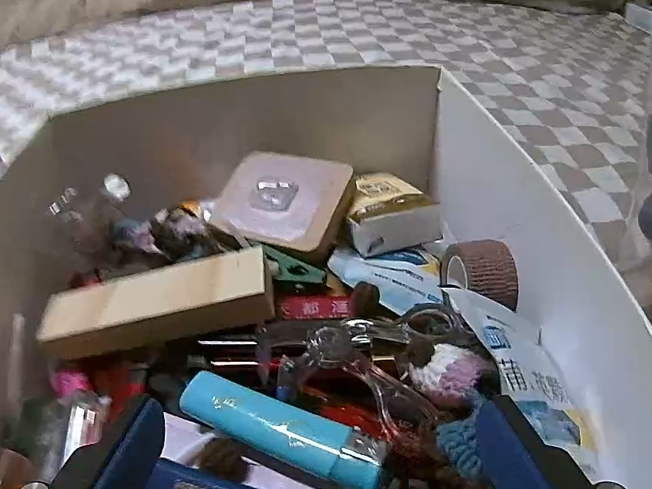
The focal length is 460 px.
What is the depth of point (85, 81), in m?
0.560
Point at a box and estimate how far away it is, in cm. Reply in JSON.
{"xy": [177, 144], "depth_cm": 27.8}
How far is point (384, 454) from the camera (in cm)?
13.6
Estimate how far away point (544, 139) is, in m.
0.408
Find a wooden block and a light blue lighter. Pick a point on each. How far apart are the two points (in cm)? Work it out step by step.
Wooden block: at (222, 291), depth ~ 19.6 cm
Light blue lighter: at (324, 448), depth ~ 13.8 cm
Difference across the image ~ 6.6 cm
Depth difference = 19.6 - 13.8 = 5.8 cm
Distance = sqrt(difference across the image**2 + depth difference**2) = sqrt(6.6**2 + 5.8**2) = 8.8 cm
